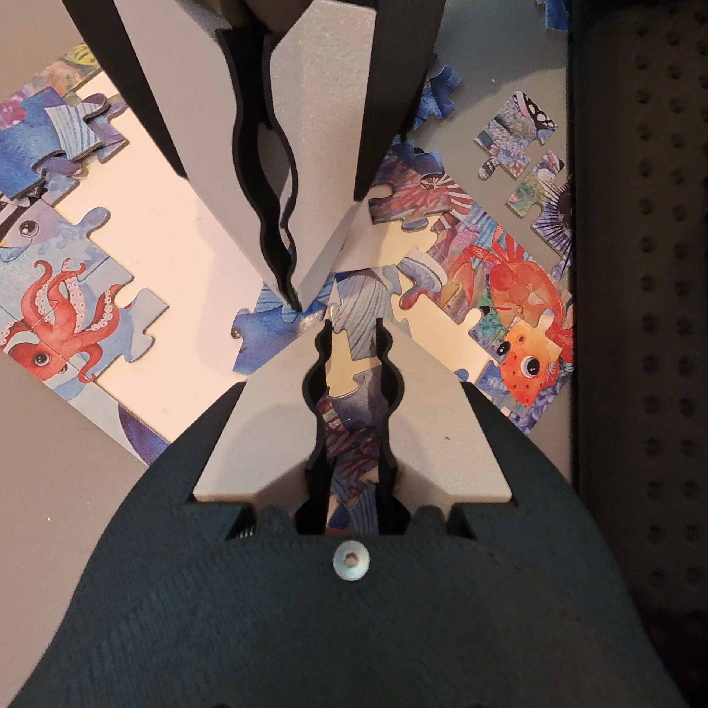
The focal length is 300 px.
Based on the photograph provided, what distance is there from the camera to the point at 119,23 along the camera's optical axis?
7.1 cm

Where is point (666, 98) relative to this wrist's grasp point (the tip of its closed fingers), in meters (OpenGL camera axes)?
(0.176, 0.129, -0.016)

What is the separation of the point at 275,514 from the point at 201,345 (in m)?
0.107

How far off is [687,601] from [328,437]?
0.195 metres

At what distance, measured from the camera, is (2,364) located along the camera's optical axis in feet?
0.422

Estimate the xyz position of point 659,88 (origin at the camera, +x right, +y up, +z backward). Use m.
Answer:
(0.172, 0.149, -0.167)

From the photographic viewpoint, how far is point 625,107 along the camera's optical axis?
16.5 cm

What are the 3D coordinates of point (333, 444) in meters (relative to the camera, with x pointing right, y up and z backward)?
(-0.010, -0.044, -0.145)

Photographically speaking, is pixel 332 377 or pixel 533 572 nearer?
pixel 533 572

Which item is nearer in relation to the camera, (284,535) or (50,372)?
(284,535)

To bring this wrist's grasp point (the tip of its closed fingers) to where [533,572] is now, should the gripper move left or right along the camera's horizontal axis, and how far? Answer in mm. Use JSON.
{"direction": "right", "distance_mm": 31}

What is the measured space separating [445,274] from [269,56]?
11.8 cm

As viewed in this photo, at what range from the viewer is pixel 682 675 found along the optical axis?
142 millimetres

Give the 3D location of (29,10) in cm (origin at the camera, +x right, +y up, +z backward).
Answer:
(-15.2, 16.1, -13.9)

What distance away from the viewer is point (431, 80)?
16.7cm

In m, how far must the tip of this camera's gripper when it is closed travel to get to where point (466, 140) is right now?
0.125

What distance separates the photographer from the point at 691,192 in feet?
0.542

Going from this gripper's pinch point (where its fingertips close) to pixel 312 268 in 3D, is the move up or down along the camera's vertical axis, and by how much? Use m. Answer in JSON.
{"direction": "up", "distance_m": 0.017}

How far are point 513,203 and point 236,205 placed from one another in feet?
0.503

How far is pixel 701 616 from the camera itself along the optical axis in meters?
0.147

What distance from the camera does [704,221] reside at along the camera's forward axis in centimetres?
16.5

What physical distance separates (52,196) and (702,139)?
34.1 cm

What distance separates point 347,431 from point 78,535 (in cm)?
12.3

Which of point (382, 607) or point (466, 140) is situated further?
point (466, 140)

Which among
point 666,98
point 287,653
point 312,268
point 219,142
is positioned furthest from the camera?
point 666,98

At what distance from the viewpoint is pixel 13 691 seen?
12.0cm

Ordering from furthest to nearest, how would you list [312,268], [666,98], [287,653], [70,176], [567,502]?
[666,98]
[70,176]
[312,268]
[567,502]
[287,653]
